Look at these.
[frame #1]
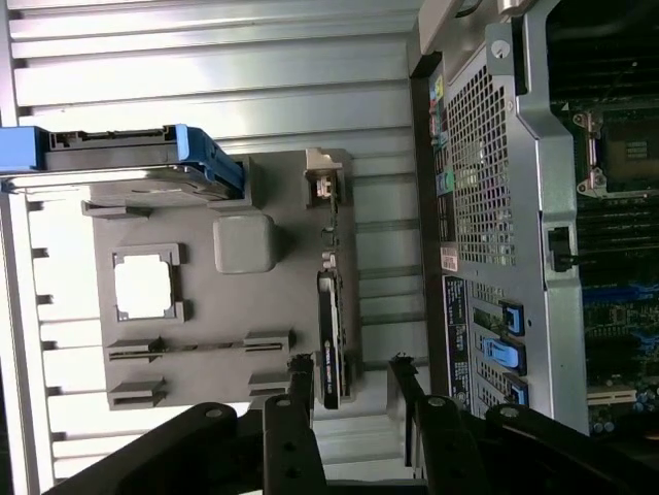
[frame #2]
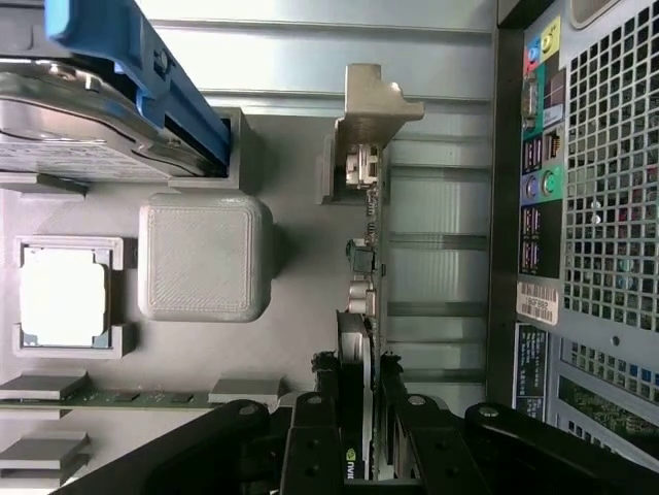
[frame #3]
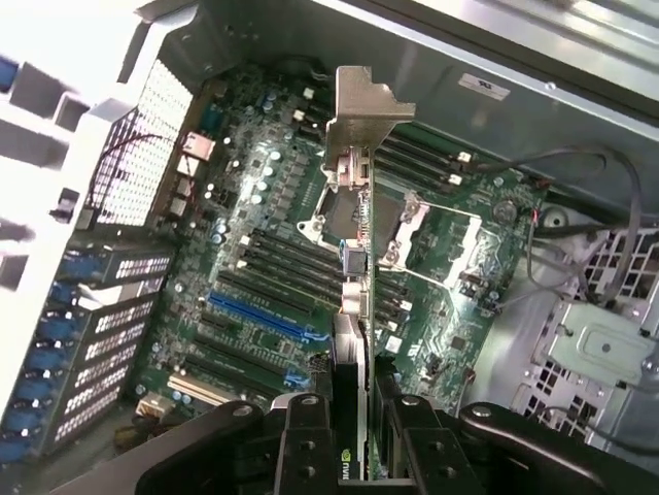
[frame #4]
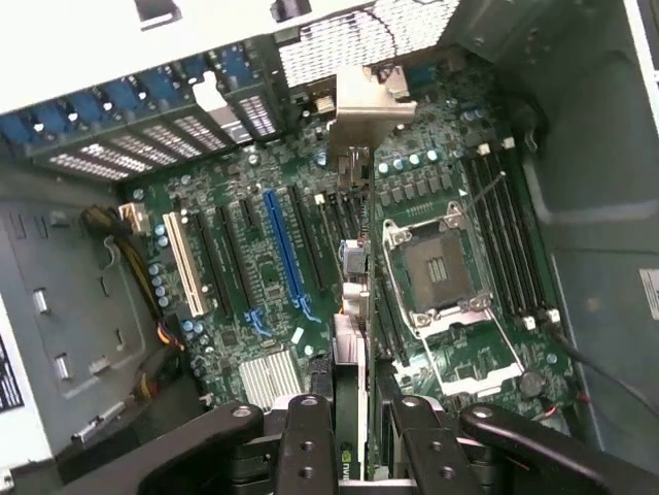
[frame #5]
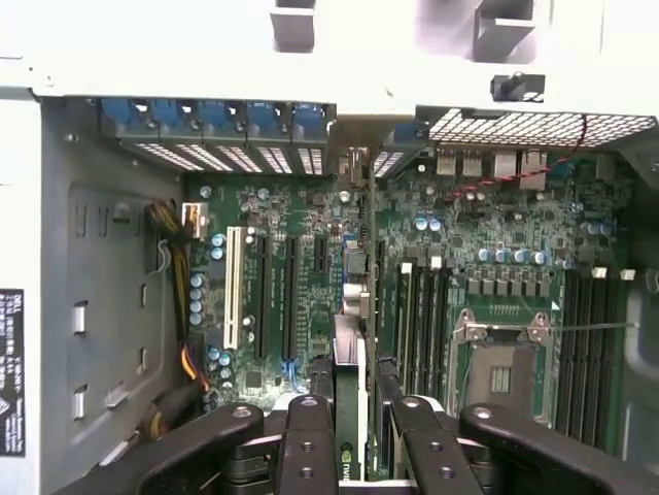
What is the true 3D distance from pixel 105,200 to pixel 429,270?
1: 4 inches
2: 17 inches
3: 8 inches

3: 8 inches

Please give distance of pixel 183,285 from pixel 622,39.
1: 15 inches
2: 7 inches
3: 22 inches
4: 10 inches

1: 15 inches

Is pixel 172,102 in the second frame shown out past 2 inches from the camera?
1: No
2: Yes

2: Yes

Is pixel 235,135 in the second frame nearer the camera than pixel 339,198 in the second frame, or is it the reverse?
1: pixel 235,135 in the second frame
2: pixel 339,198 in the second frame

1: pixel 235,135 in the second frame

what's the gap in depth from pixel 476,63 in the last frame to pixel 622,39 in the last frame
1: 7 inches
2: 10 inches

1: 7 inches

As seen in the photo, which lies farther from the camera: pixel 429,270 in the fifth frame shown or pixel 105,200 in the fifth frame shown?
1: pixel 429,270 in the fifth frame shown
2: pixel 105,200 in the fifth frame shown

1: pixel 429,270 in the fifth frame shown

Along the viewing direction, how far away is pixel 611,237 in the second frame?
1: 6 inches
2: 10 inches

1: 6 inches

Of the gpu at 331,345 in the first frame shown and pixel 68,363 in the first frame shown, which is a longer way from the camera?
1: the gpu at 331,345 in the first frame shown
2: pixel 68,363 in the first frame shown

2: pixel 68,363 in the first frame shown

